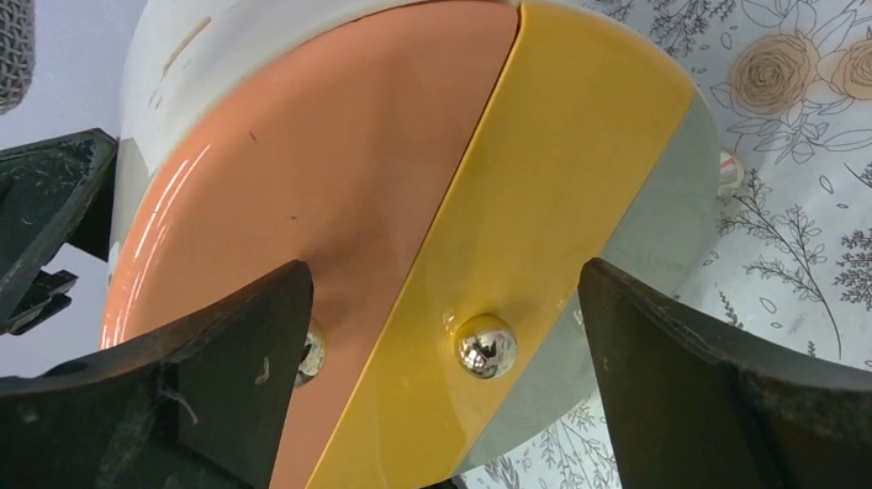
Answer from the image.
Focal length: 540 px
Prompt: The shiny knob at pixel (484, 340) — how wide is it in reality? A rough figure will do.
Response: 2 centimetres

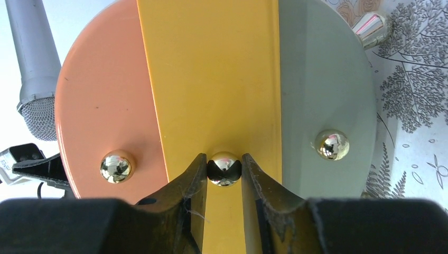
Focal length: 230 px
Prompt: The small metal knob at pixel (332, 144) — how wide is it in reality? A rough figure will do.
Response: 2 centimetres

